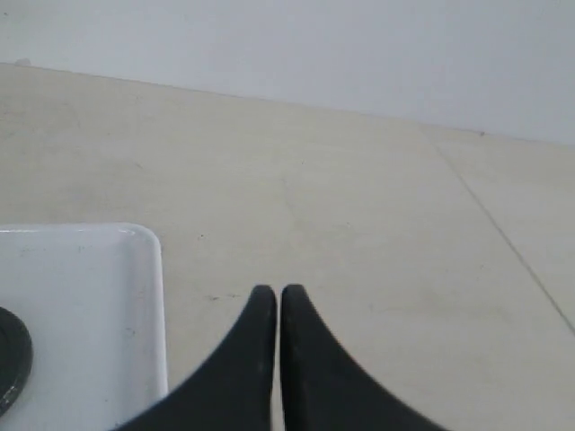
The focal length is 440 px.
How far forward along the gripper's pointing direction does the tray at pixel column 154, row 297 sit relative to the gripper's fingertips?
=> 18.6 centimetres
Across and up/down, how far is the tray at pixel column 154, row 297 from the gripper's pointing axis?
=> 9.7 centimetres left; 11.6 centimetres down
